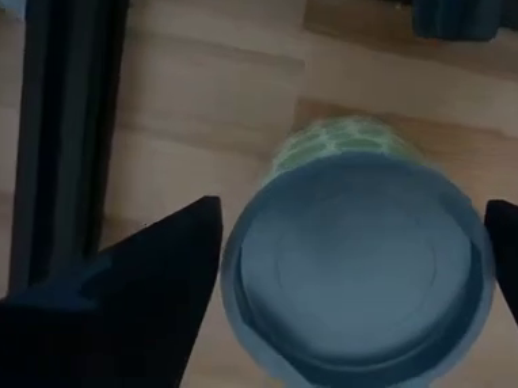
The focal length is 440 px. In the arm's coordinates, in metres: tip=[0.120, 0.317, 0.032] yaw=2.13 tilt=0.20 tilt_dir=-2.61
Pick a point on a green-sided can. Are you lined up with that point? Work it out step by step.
Green-sided can: pixel (355, 265)
Going straight down, the gripper lands at: (363, 224)
Gap right in the image ~ -0.003 m
Gap up in the image ~ -0.008 m
Image right, in the arm's axes = (cos(yaw), sin(yaw)) = (cos(2.13), sin(2.13)) = (-0.531, 0.848)
Image up, in the arm's axes = (-sin(yaw), cos(yaw)) = (-0.848, -0.531)
Move = gap right * image right + gap up * image up = -0.003 * (-0.531, 0.848) + (-0.008) * (-0.848, -0.531) = (0.008, 0.002) m
New position = tip + move = (0.120, 0.317) + (0.008, 0.002) = (0.128, 0.319) m
Distance to move = sqrt(0.008**2 + 0.002**2) = 0.008 m
Lined up (within 0.02 m)? 0.008 < 0.02, so yes
